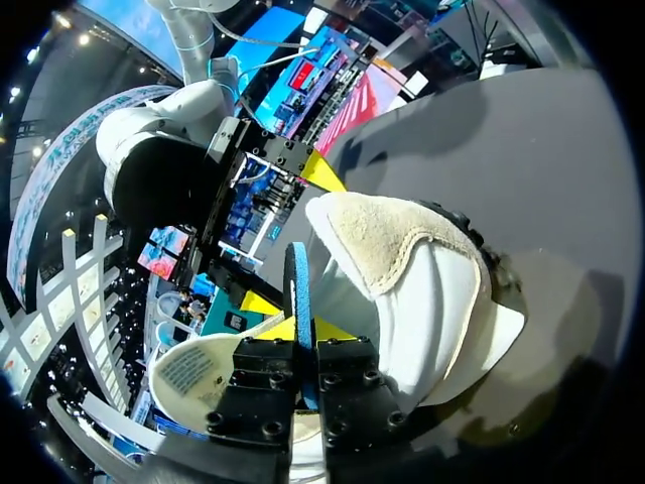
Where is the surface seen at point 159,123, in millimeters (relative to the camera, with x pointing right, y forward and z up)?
(-157, 147, 119)

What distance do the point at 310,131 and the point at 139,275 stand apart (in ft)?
21.938

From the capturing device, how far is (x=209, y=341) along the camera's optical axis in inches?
3.87

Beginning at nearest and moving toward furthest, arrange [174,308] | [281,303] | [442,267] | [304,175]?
[442,267] → [304,175] → [281,303] → [174,308]

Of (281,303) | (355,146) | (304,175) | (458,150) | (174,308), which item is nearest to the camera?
(304,175)

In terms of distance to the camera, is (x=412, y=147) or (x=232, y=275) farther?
(x=412, y=147)

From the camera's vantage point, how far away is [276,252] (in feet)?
2.561

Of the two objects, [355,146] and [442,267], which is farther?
[355,146]

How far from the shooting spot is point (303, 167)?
125 mm

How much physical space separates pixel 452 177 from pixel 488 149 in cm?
5.0

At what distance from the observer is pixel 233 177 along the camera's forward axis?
0.151 meters

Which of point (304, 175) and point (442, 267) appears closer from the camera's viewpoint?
point (442, 267)

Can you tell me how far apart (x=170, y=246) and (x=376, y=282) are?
7370mm

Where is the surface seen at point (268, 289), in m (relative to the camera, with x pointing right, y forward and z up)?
(-0.036, 0.157, -0.037)

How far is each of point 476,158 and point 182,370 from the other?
0.922ft

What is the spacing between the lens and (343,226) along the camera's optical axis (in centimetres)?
6.8

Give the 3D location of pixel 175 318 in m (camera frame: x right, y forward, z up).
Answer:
(-3.891, 4.736, -2.130)

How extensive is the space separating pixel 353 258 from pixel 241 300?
0.376 ft

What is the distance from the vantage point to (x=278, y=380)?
2.38 inches

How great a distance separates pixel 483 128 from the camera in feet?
0.473

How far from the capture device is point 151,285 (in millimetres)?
5154

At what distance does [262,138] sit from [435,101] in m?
0.293

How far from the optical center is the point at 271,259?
2.654 ft
